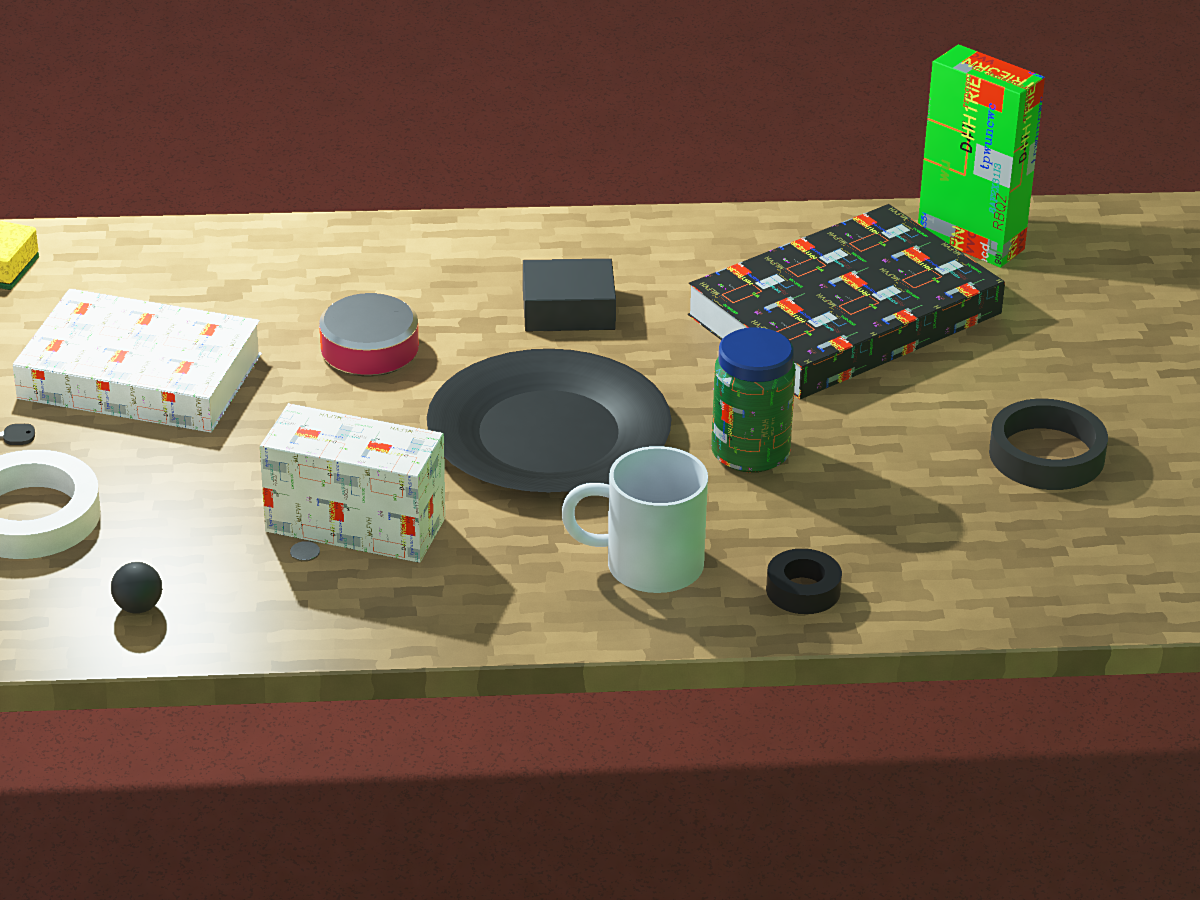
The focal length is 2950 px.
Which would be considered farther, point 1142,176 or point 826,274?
point 1142,176

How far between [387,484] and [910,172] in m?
1.913

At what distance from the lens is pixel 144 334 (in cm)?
251.8

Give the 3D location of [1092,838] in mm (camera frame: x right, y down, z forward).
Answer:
(503, 397, 3014)

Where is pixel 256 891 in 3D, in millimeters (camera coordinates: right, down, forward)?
(-342, 439, 2937)

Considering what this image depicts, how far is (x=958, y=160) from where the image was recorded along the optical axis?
104.61 inches

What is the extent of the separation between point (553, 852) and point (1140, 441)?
2.717 ft

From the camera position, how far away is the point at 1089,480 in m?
2.426

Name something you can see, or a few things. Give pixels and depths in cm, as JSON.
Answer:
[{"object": "book", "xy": [138, 360], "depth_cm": 248.7}, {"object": "coin", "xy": [305, 551], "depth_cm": 233.6}]

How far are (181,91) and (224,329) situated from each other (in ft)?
5.775

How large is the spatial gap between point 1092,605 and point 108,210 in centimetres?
200.7

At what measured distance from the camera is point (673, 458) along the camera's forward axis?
231.4 cm

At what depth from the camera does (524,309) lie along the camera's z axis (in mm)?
2593

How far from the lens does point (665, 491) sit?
233.6cm

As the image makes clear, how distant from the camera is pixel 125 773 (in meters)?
3.072

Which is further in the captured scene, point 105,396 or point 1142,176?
point 1142,176

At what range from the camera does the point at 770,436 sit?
2.405m

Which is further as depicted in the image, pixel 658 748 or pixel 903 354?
pixel 658 748
